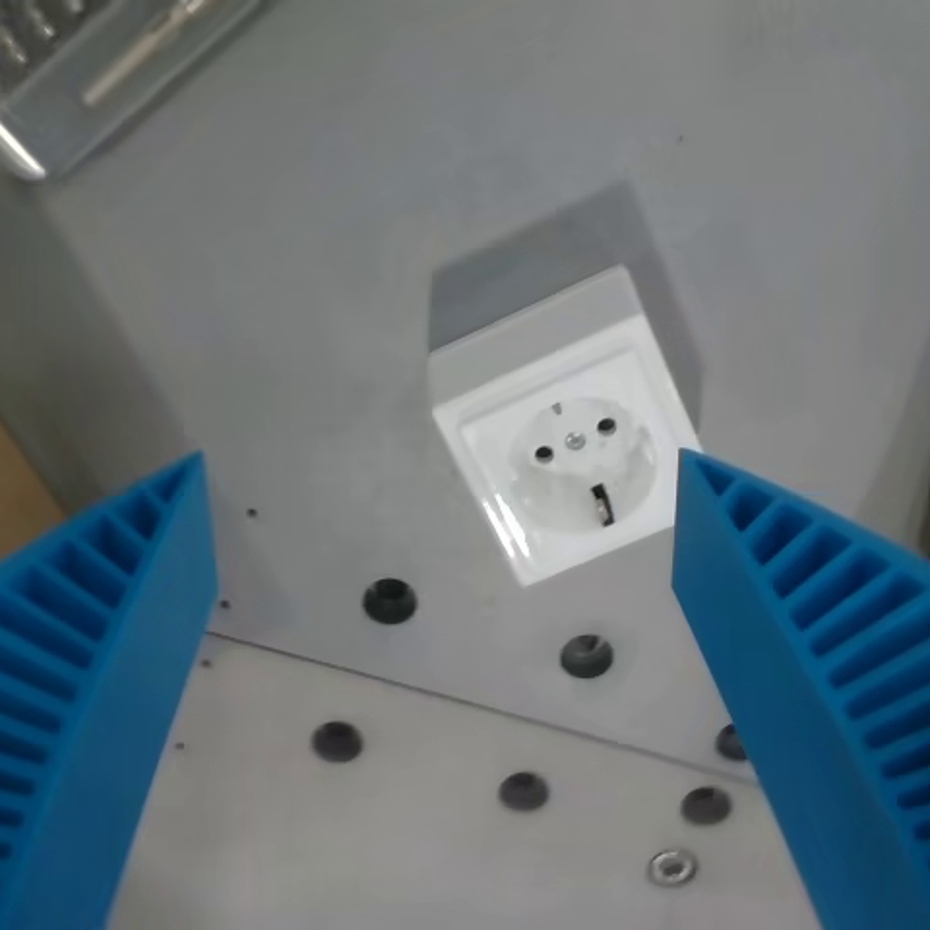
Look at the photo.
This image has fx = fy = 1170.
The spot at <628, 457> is 1.5 in above the table.
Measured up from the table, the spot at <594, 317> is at 1.2 in.
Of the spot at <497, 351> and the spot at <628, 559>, the spot at <497, 351> is higher.
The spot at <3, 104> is 0.6 in above the table.
